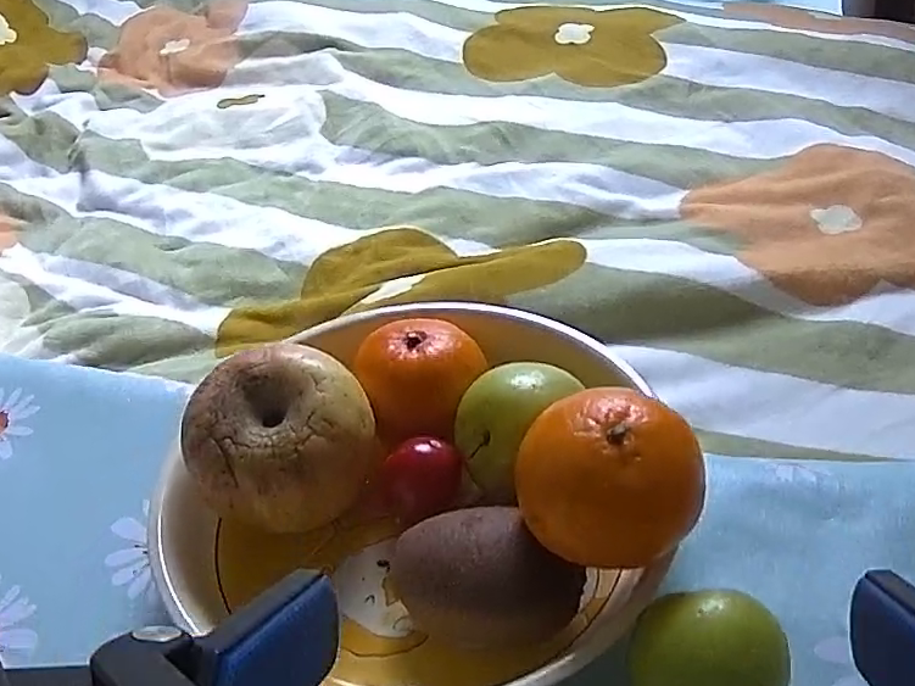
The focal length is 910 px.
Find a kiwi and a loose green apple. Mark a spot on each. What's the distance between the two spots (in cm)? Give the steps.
Kiwi: at (486, 576), depth ≈ 29.1 cm
Loose green apple: at (706, 664), depth ≈ 26.1 cm
Gap in the image plane ≈ 7.1 cm
Depth gap = 29.1 − 26.1 = 3.0 cm
Total distance = √(gap in the image plane² + depth gap²) = √(7.1² + 3.0²) = 7.7 cm
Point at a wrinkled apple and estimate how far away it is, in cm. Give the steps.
Location: (275, 439)
Opposite edges: (237, 355), (323, 527)
Apparent span = √((323 − 237)² + (527 − 355)²) = 192 px
True span ≈ 7.0 cm
Distance = focal length × true span / apparent span = 910 × 7.0 / 192 = 33.2 cm
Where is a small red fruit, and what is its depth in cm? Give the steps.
Location: (422, 473)
Opposite edges: (381, 495), (462, 461)
Apparent span = √((462 − 381)² + (495 − 461)²) = 88 px
True span ≈ 3.3 cm
Distance = focal length × true span / apparent span = 910 × 3.3 / 88 = 34.1 cm
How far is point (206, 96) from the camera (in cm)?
106.9
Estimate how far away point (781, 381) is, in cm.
67.9
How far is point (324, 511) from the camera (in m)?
0.313
